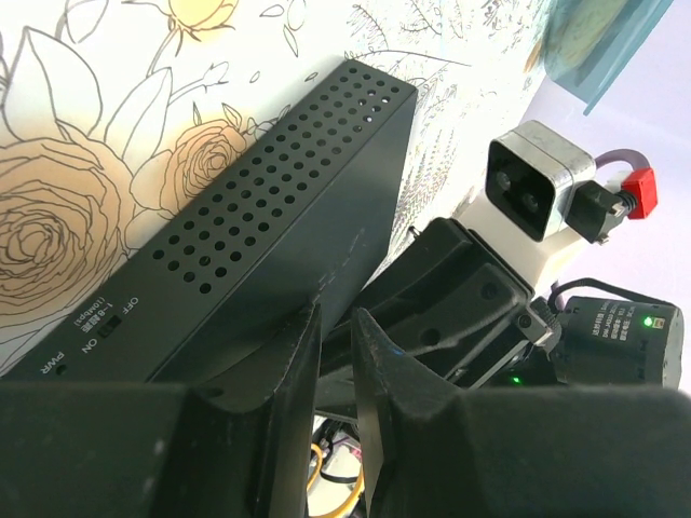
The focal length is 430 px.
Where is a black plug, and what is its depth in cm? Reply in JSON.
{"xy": [598, 210], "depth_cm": 17.0}
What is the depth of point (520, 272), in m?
0.195
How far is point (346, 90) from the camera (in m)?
0.125
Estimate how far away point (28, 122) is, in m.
0.064
